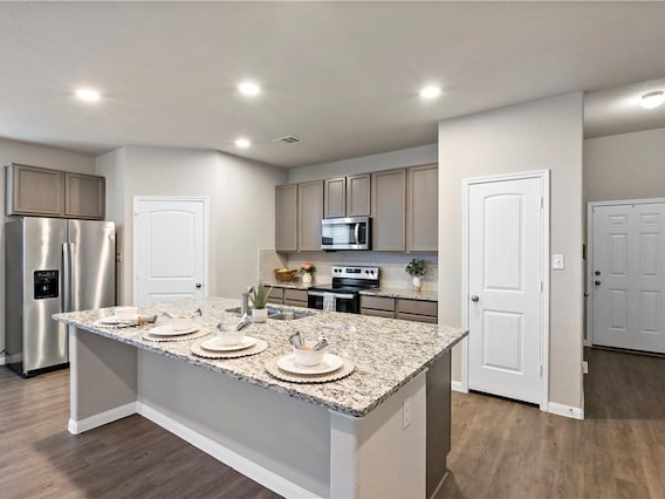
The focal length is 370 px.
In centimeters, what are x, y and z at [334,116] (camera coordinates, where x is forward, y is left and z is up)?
(347, -2, 125)

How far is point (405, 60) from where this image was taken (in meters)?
2.40

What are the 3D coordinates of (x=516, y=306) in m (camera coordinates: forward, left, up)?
(3.16, -1.59, -0.49)

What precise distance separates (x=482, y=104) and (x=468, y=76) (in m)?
0.59

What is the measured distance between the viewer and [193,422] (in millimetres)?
2462

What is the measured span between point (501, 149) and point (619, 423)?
2344mm

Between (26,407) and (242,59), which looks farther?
(26,407)

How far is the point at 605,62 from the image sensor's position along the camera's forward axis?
2.44 m

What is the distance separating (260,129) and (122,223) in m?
2.12

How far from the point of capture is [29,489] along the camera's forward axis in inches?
80.3

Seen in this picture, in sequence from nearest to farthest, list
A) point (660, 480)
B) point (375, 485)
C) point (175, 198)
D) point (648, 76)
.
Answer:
point (375, 485) < point (660, 480) < point (648, 76) < point (175, 198)

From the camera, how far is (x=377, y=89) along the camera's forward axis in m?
2.86

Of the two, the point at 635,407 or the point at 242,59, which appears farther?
the point at 635,407

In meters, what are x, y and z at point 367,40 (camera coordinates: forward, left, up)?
(2.17, -0.20, 1.23)

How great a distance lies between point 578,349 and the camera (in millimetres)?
2896

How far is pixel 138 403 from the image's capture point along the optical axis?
2.89m

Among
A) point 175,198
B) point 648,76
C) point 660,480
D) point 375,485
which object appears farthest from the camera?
point 175,198

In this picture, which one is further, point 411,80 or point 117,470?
point 411,80

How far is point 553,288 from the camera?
2994mm

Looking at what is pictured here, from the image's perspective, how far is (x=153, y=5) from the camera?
1.84 metres

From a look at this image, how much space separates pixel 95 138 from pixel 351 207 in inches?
120

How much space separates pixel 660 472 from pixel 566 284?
4.25 ft

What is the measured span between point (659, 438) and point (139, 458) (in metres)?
3.51
